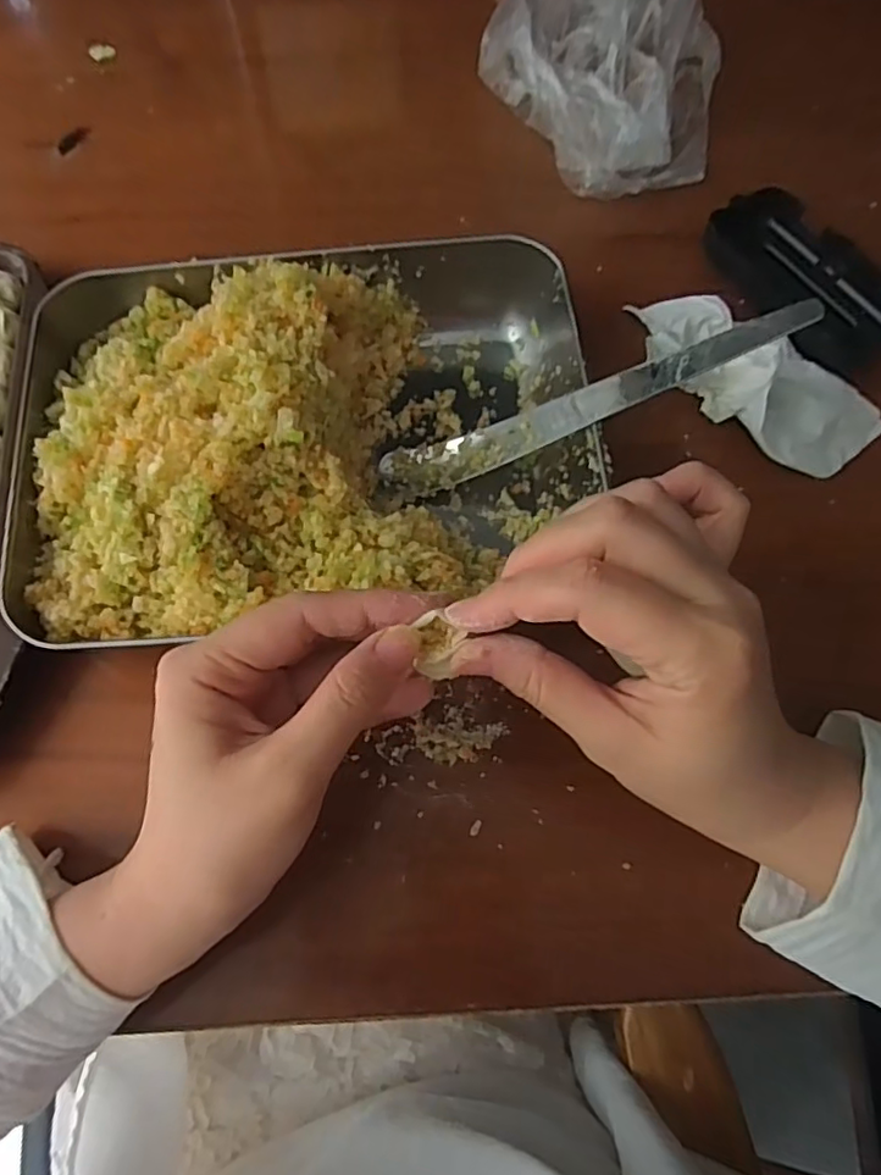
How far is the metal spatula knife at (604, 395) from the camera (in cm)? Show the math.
Opposite edges: (382, 482), (820, 319)
Actual size across the line of sight ≈ 20.4 cm
Apparent size = √((820 - 382)² + (482 - 319)²) = 467 px
Focal length ≈ 690 px
Distance from the camera = focal length × actual size / apparent size = 690 × 20.4 / 467 = 30.1 cm
